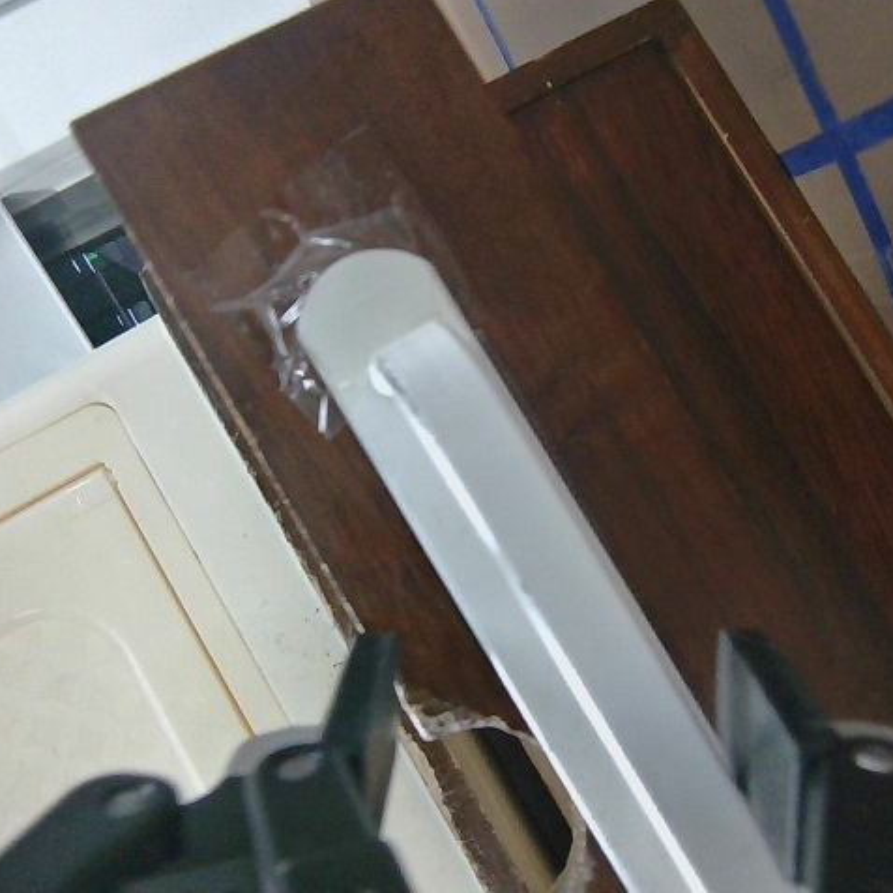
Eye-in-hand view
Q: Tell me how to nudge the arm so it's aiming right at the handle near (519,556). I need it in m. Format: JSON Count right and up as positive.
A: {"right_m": -0.007, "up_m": 0.023}
